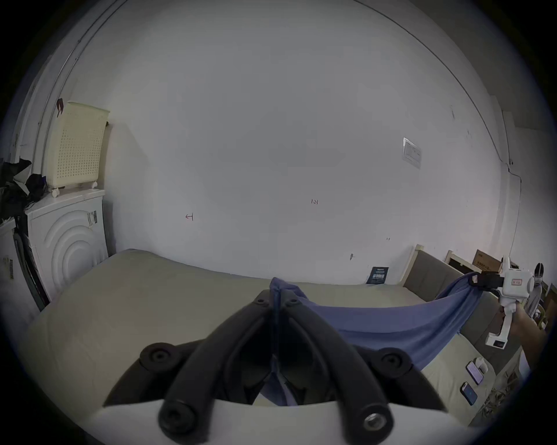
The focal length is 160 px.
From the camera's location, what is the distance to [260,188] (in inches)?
31.56

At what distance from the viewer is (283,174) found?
79.8cm

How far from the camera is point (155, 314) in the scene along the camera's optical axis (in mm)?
430

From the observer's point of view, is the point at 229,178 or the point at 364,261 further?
the point at 364,261

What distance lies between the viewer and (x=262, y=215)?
83.4 cm

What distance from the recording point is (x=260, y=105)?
2.281ft

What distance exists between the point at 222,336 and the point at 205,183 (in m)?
0.827

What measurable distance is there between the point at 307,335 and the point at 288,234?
2.655ft

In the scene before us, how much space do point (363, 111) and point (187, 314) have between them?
1336 mm

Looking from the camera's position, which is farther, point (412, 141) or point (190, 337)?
point (412, 141)

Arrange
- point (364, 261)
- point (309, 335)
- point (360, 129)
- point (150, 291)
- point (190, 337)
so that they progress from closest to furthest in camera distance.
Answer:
point (309, 335)
point (190, 337)
point (150, 291)
point (360, 129)
point (364, 261)

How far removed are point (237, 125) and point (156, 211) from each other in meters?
0.646

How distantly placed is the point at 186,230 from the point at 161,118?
2.183 ft

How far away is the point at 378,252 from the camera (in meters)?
0.975

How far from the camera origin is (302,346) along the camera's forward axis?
6.5 cm

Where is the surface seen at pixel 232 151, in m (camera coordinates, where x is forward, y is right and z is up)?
(0.744, -0.227, 0.352)

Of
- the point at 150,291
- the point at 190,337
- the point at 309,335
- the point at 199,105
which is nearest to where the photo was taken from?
the point at 309,335

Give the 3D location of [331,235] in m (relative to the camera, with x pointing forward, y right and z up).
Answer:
(0.902, 0.300, -0.067)

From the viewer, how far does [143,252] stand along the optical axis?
2.566ft

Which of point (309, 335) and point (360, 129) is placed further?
point (360, 129)

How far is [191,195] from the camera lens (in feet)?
2.535

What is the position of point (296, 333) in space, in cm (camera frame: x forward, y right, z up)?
(7.2, 0.9, -5.7)

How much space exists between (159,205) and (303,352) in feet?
3.227
